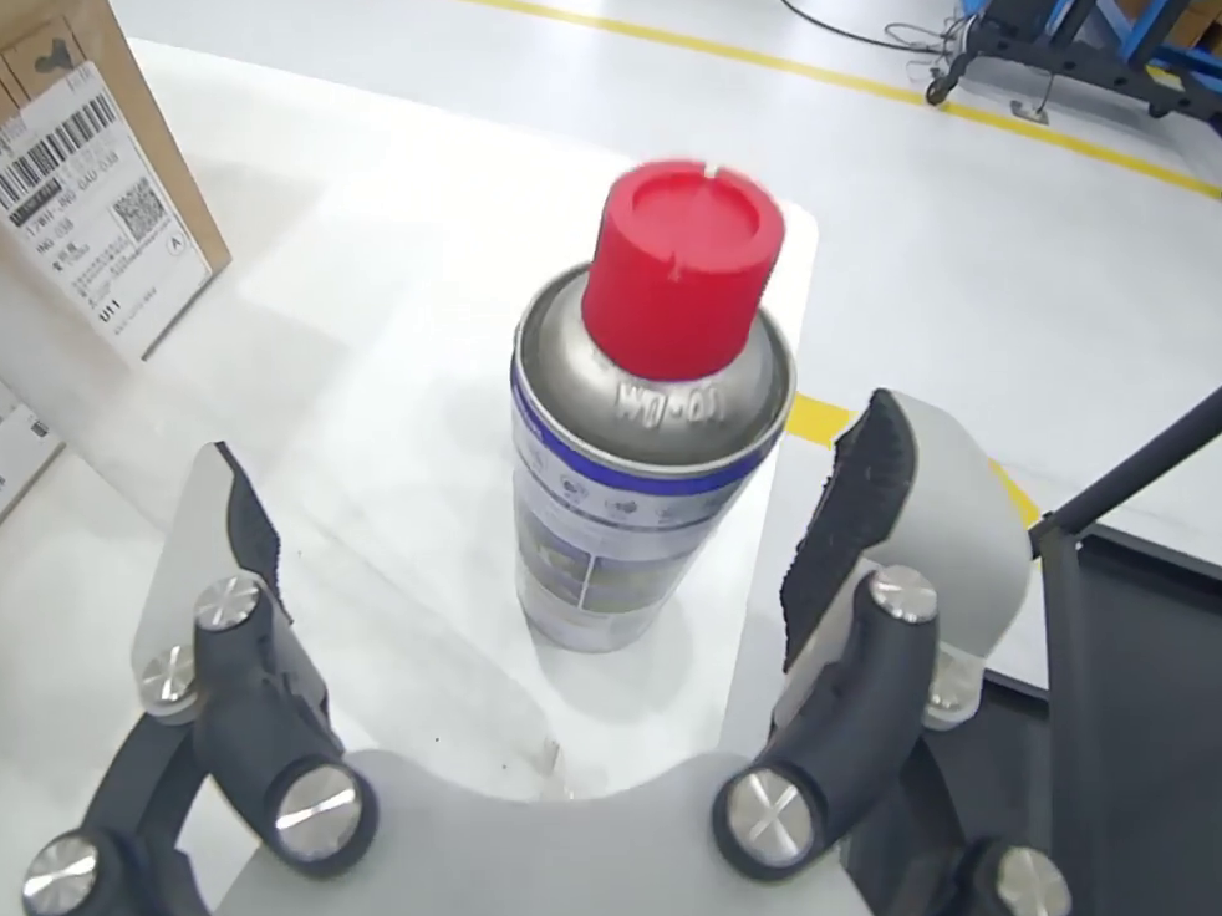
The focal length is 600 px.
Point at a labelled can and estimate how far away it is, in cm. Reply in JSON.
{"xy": [625, 469], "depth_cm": 12.0}
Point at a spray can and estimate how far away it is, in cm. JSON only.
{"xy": [653, 373], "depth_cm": 11.6}
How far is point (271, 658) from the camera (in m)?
0.07
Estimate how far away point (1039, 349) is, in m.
1.21
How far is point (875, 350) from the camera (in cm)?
119.2
